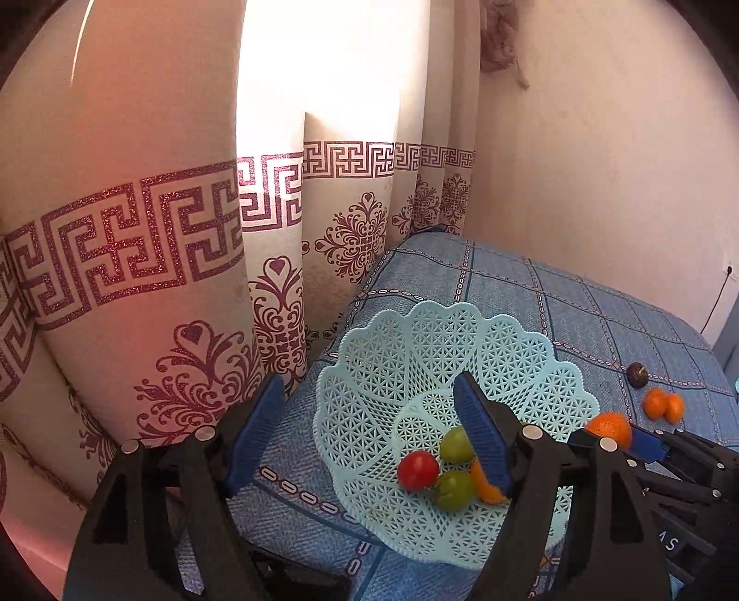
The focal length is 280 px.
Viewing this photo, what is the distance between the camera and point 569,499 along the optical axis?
0.378 feet

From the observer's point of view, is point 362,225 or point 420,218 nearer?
point 362,225

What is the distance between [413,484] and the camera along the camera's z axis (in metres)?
0.153

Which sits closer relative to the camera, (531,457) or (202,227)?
(531,457)

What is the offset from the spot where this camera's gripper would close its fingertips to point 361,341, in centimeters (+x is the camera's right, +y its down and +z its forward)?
(-0.3, -0.5, 8.7)

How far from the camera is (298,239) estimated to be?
0.194 metres

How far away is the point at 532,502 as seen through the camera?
0.145 ft

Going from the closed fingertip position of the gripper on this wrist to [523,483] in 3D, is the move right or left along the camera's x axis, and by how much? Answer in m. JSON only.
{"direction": "right", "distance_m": 0.039}

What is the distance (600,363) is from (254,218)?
0.416 m

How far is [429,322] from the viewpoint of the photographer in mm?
252

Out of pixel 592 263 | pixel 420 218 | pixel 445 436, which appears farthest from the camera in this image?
pixel 592 263

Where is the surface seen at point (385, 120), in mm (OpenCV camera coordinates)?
(26, -244, 325)

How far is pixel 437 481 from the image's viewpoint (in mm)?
153

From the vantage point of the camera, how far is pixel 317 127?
29.6 centimetres

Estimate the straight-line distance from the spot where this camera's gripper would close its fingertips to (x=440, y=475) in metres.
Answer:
0.095

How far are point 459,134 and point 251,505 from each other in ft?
2.720

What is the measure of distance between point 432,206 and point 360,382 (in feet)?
1.699

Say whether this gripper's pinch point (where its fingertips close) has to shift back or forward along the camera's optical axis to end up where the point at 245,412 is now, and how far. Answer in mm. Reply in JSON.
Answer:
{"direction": "back", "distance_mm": 48}

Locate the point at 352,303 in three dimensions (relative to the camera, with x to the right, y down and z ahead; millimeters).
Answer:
(-18, 1, 372)

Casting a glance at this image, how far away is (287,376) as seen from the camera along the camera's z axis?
24.5cm

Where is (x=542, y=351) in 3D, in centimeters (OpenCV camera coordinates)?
(16.2, 4.4, 22.2)

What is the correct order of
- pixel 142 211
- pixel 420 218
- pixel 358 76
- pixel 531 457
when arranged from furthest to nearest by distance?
pixel 420 218 → pixel 358 76 → pixel 142 211 → pixel 531 457

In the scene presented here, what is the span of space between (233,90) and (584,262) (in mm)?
1298

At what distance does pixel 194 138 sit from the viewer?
0.083 meters

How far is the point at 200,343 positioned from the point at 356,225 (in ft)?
0.959

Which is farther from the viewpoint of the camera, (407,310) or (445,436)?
(407,310)

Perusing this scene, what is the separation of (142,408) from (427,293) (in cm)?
32.5
